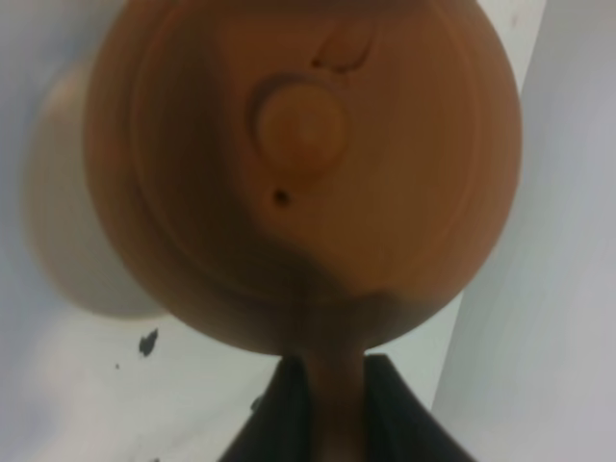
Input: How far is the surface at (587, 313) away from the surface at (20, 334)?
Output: approx 39.6 cm
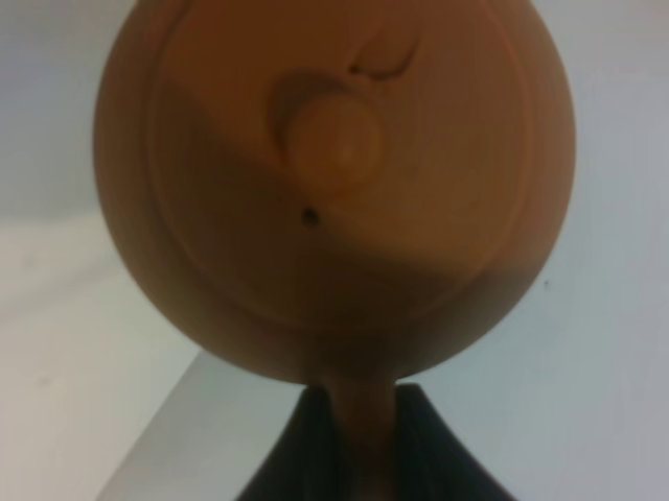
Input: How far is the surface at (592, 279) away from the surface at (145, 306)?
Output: approx 20.9 cm
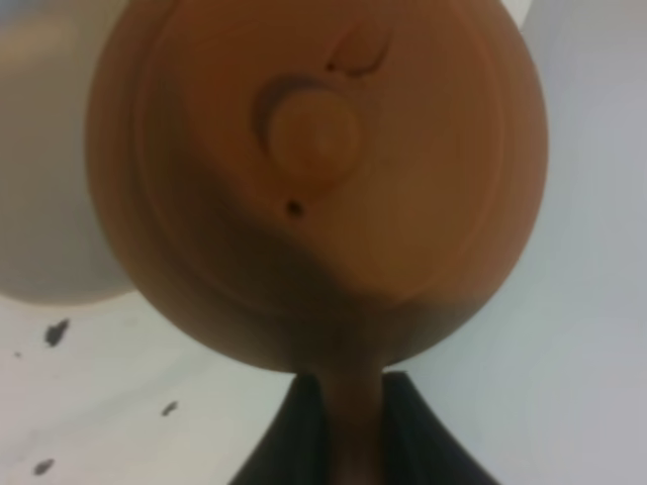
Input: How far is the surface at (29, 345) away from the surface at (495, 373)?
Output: approx 35.7 cm
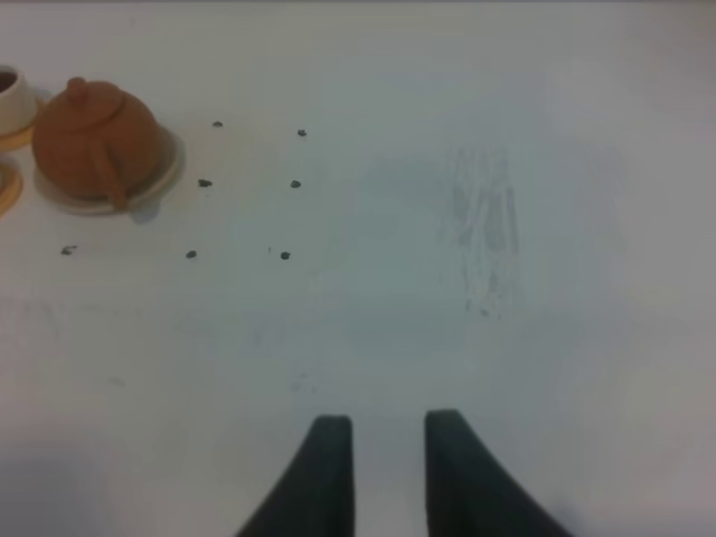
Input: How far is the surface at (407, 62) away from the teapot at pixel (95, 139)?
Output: approx 28.0 cm
